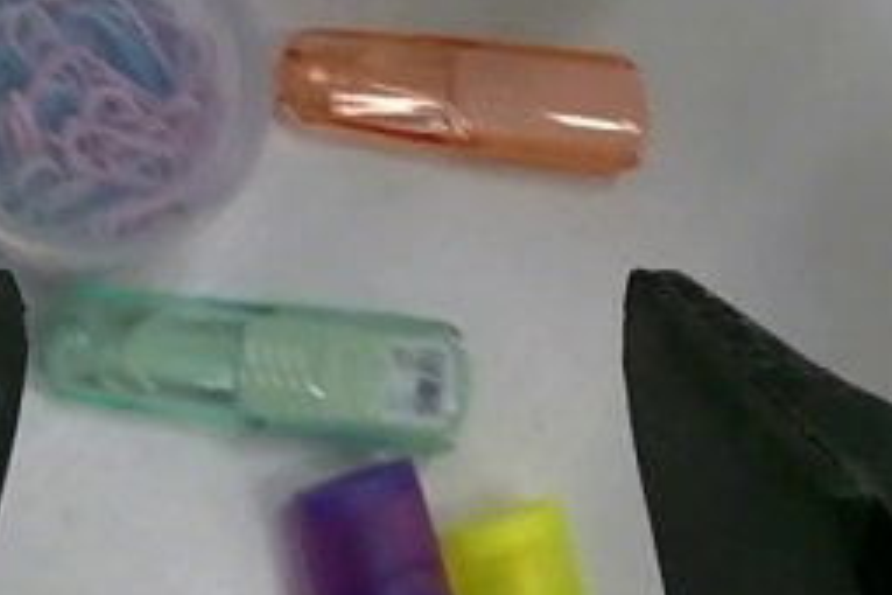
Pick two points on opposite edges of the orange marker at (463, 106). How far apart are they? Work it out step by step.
Real size ≈ 2.4 cm
Opposite edges: (458, 151), (471, 39)
Size in pixels = √((471 − 458)² + (151 − 39)²) = 113 px
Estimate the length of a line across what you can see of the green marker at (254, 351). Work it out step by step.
Real size ≈ 2.3 cm
Opposite edges: (245, 427), (260, 305)
Size in pixels = √((260 − 245)² + (427 − 305)²) = 123 px
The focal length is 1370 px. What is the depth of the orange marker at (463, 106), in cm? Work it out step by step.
Distance from the camera = focal length × real size ÷ size in pixels = 1370 × 2.4 ÷ 113 = 29.1 cm
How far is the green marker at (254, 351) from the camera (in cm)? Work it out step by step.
Distance from the camera = focal length × real size ÷ size in pixels = 1370 × 2.3 ÷ 123 = 25.6 cm
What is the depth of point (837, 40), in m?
0.35
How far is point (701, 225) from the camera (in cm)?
32.1
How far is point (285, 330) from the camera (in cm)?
26.3
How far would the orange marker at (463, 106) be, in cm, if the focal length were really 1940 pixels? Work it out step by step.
Distance from the camera = focal length × real size ÷ size in pixels = 1940 × 2.4 ÷ 113 = 41.2 cm
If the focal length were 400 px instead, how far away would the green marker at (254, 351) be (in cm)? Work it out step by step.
Distance from the camera = focal length × real size ÷ size in pixels = 400 × 2.3 ÷ 123 = 7.5 cm
